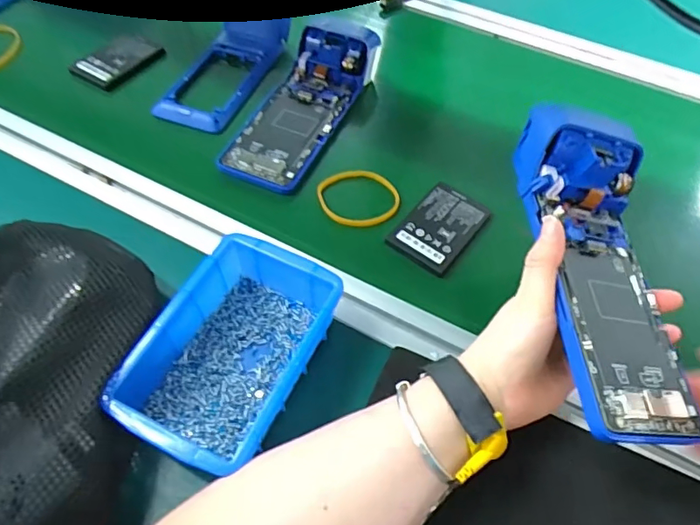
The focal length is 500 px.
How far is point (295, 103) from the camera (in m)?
0.488
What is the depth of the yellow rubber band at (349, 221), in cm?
46.9
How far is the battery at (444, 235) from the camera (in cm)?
45.1
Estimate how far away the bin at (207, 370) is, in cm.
34.7
